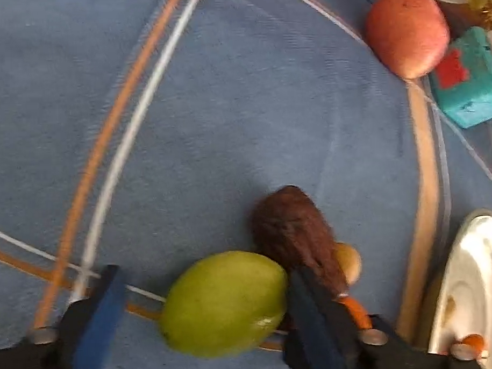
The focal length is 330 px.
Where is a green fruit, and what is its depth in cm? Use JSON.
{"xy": [226, 304], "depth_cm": 10.1}
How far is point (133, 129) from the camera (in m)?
0.139
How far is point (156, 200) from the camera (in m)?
0.135
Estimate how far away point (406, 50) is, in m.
0.207
